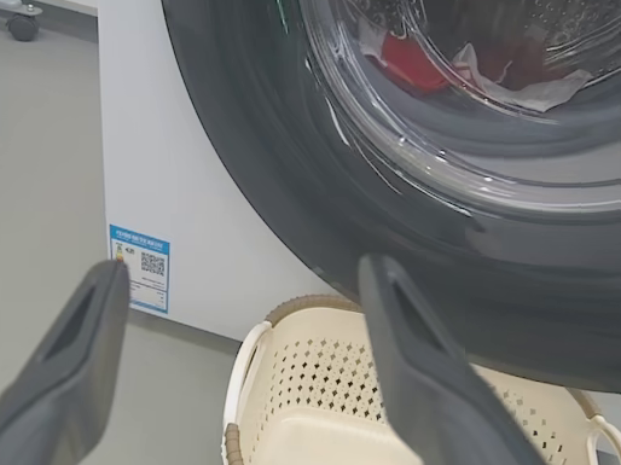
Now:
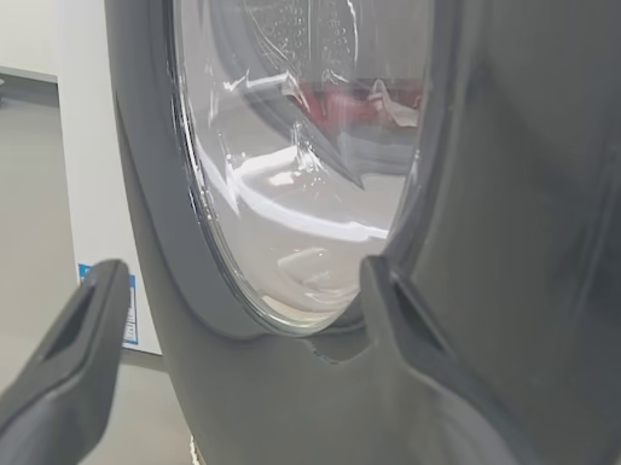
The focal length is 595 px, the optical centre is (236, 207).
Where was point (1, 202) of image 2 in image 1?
[33, 143]
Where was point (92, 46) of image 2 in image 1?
out of view
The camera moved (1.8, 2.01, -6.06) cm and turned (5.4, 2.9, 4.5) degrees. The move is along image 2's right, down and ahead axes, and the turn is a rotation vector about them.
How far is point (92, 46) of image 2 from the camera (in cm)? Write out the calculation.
Same point in image 1: out of view, so can't triangulate
Depth ≈ 50.6 cm
